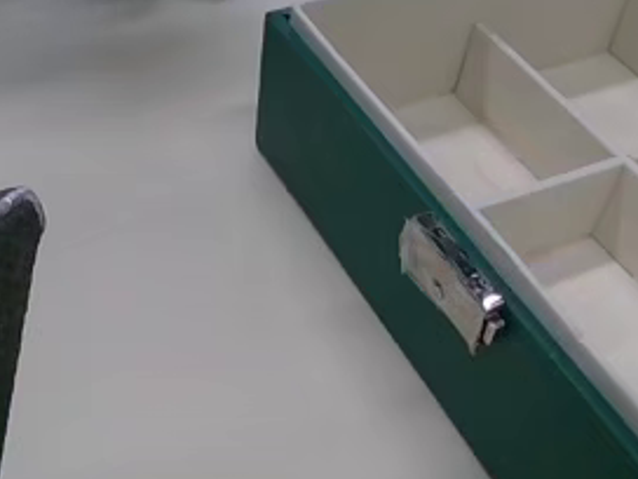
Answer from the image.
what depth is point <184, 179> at 31.5 centimetres
